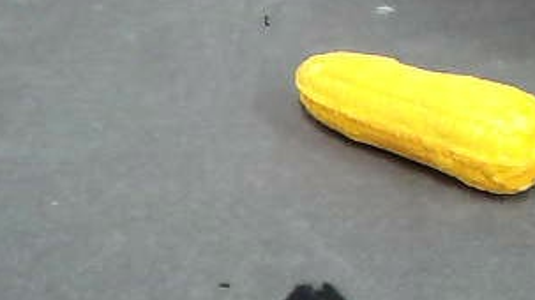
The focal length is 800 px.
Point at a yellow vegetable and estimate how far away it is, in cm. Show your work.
Location: (428, 119)
Endpoints: (416, 160), (438, 73)
Apparent size = √((438 - 416)² + (160 - 73)²) = 90 px
Actual size ≈ 4.0 cm
Distance = focal length × actual size / apparent size = 800 × 4.0 / 90 = 35.6 cm
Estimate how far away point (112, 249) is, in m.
0.333
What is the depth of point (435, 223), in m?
0.336
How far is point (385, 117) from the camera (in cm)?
35.7
